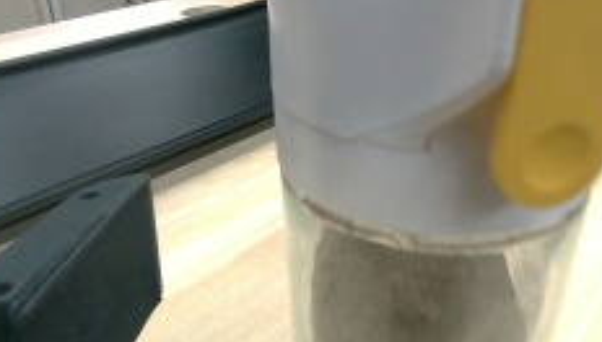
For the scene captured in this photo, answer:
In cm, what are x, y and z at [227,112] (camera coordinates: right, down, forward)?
(-4.5, -3.7, 35.8)

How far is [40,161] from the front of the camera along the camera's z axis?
31.5 centimetres

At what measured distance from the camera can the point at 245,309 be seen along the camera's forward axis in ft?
0.705

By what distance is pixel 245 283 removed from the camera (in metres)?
0.227

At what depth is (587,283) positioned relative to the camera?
211 mm

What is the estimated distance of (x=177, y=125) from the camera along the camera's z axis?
1.137 ft

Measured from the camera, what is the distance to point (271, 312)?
21.2 cm

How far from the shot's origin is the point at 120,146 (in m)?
0.328

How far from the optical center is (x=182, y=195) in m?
0.284

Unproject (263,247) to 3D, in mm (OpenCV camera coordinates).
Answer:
(-16, 33, 246)

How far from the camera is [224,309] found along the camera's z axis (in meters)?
0.215
